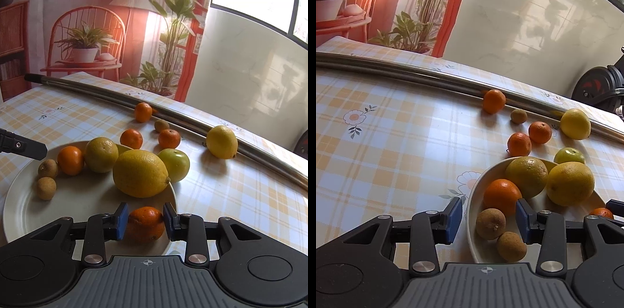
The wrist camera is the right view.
Prompt: how wide the brown fruits located at <491, 223> is? Write numbers in words.
Response: three centimetres

Prompt: Estimate, in the real 3D scene, the distance from the brown fruits located at <491, 223> to the plate located at <471, 210>. Write numbers in words.
Response: two centimetres

